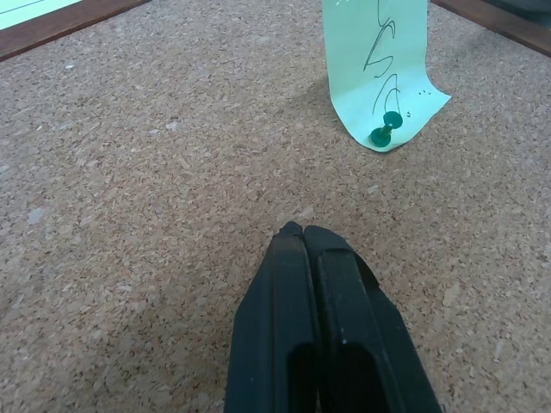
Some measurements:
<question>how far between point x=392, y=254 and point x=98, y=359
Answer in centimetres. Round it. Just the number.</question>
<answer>9</answer>
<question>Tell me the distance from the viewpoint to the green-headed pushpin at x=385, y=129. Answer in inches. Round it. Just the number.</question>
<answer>5</answer>
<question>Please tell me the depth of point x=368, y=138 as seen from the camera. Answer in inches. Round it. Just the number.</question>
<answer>5</answer>
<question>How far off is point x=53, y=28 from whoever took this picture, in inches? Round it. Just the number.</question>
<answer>6</answer>
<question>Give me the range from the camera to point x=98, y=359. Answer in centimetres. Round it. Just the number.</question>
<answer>9</answer>
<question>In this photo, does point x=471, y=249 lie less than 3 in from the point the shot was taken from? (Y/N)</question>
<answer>N</answer>
